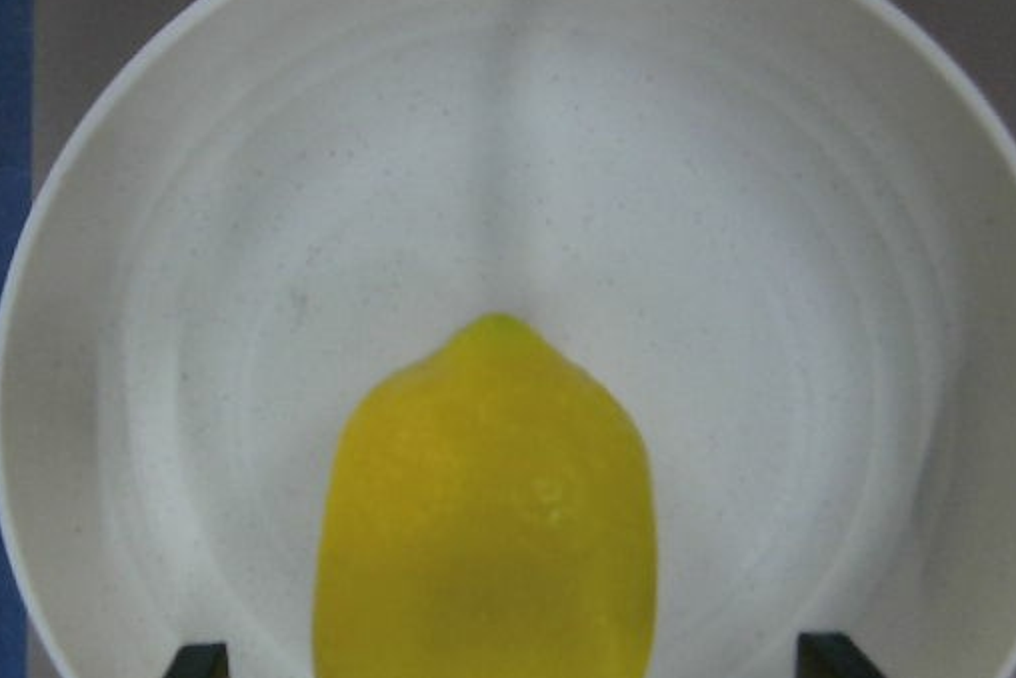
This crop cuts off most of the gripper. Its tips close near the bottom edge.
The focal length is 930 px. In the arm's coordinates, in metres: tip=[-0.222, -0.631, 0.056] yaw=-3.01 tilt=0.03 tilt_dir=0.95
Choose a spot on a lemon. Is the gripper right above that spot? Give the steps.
Lemon: pixel (485, 595)
Going straight down, the gripper lands at: (507, 661)
Gap right in the image: about -0.004 m
Gap up in the image: about 0.021 m
Image right, in the arm's axes = (cos(yaw), sin(yaw)) = (cos(-3.01), sin(-3.01)) = (-0.991, -0.131)
Image up, in the arm's axes = (-sin(yaw), cos(yaw)) = (0.131, -0.991)
Move = gap right * image right + gap up * image up = -0.004 * (-0.991, -0.131) + 0.021 * (0.131, -0.991) = (0.007, -0.020) m
Target = tip + move = (-0.222, -0.631) + (0.007, -0.020) = (-0.215, -0.651) m
Length of the move = sqrt(0.007^2 + (-0.020)^2) = 0.021 m
Lined up (within 0.02 m)? 0.021 >= 0.02, so no
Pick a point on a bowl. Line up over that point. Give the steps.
Bowl: pixel (605, 115)
Going straight down, the gripper lands at: (507, 661)
Gap right in the image: about 0.021 m
Gap up in the image: about 0.094 m
Image right, in the arm's axes = (cos(yaw), sin(yaw)) = (cos(-3.01), sin(-3.01)) = (-0.991, -0.131)
Image up, in the arm's axes = (-sin(yaw), cos(yaw)) = (0.131, -0.991)
Move = gap right * image right + gap up * image up = 0.021 * (-0.991, -0.131) + 0.094 * (0.131, -0.991) = (-0.008, -0.096) m
Target = tip + move = (-0.222, -0.631) + (-0.008, -0.096) = (-0.230, -0.727) m
Length of the move = sqrt((-0.008)^2 + (-0.096)^2) = 0.096 m
Already lined up (within 0.02 m)? 0.096 >= 0.02, so no
